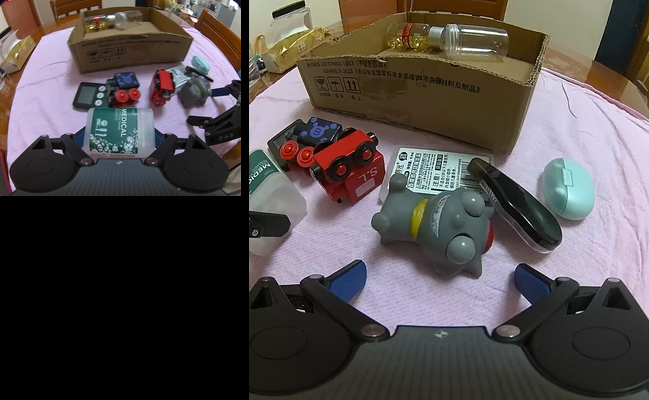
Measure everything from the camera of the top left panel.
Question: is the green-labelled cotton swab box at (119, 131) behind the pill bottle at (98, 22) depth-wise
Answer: No.

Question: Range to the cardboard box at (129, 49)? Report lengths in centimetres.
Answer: 18.9

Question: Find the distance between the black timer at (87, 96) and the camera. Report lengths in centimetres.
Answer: 18.6

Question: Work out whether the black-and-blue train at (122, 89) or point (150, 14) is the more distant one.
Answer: point (150, 14)

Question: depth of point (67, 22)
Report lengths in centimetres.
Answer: 39.2

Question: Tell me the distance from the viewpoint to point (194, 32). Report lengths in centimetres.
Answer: 34.6

